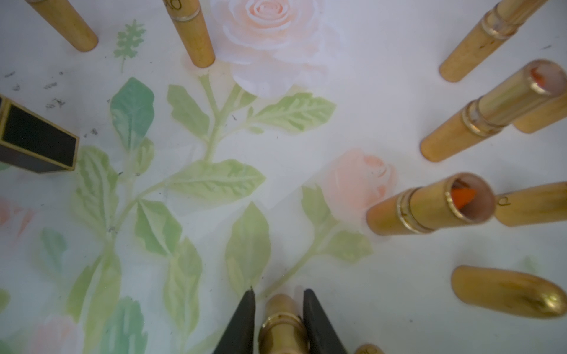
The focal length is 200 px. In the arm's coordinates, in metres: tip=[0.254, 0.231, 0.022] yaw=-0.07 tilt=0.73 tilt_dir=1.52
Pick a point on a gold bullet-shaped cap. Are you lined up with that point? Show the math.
Gold bullet-shaped cap: pixel (282, 337)
Where the gripper would land, going straight down: (279, 298)
Error right in the image ≈ 0.001 m
Error up in the image ≈ -0.004 m
Image right, in the arm's axes = (cos(yaw), sin(yaw)) = (cos(-0.07), sin(-0.07)) = (0.998, -0.070)
Image up, in the arm's axes = (-sin(yaw), cos(yaw)) = (0.070, 0.998)
Move = error right * image right + error up * image up = 0.001 * (0.998, -0.070) + (-0.004) * (0.070, 0.998) = (0.001, -0.004) m
Target = tip + move = (0.254, 0.231) + (0.001, -0.004) = (0.255, 0.227) m
Distance to move = sqrt(0.001^2 + (-0.004)^2) = 0.004 m
Lined up (within 0.02 m)? 0.004 < 0.02, so yes
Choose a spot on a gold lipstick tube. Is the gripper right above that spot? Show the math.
Gold lipstick tube: pixel (483, 124)
Where the gripper would land, going straight down: (279, 298)
Error right in the image ≈ 0.099 m
Error up in the image ≈ 0.078 m
Image right, in the arm's axes = (cos(yaw), sin(yaw)) = (cos(-0.07), sin(-0.07)) = (0.998, -0.070)
Image up, in the arm's axes = (-sin(yaw), cos(yaw)) = (0.070, 0.998)
Move = error right * image right + error up * image up = 0.099 * (0.998, -0.070) + 0.078 * (0.070, 0.998) = (0.104, 0.071) m
Target = tip + move = (0.254, 0.231) + (0.104, 0.071) = (0.358, 0.302) m
Distance to move = sqrt(0.104^2 + 0.071^2) = 0.126 m
Lined up (within 0.02 m)? 0.126 >= 0.02, so no
